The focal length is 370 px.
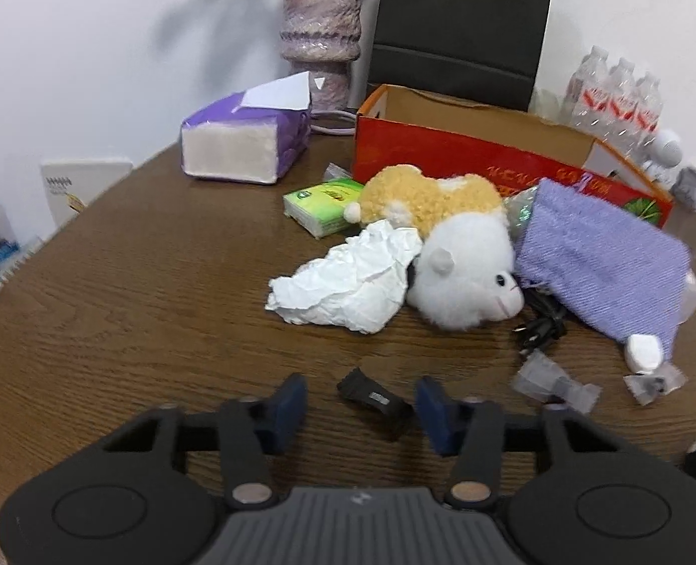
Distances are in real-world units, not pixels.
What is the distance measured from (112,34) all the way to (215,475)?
925 mm

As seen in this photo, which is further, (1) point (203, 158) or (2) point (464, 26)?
(2) point (464, 26)

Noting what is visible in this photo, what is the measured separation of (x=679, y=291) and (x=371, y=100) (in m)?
0.328

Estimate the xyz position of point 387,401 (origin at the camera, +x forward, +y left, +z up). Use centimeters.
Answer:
(15.6, -1.7, -5.2)

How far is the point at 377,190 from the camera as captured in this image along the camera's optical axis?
24.4 centimetres

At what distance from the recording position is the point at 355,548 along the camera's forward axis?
45 mm

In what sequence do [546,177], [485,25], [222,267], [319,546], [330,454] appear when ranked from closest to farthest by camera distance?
[319,546]
[330,454]
[222,267]
[546,177]
[485,25]

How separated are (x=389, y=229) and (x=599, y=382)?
0.159 metres

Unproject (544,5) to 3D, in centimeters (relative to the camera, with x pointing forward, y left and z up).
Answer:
(37.4, -27.8, 40.5)

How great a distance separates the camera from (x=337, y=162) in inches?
15.58

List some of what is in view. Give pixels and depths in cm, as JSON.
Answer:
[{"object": "vase", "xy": [322, 41], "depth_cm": 47.5}, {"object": "white wall", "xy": [89, 56], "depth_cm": 61.5}]

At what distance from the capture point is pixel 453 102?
45.7cm

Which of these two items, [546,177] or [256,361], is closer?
[256,361]

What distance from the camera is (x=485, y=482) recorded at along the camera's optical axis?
6.0cm

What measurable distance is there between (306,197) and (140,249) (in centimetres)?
13.3

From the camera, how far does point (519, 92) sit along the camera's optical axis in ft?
1.537

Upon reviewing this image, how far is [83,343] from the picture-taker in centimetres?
17.6

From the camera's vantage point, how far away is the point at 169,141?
0.739 meters
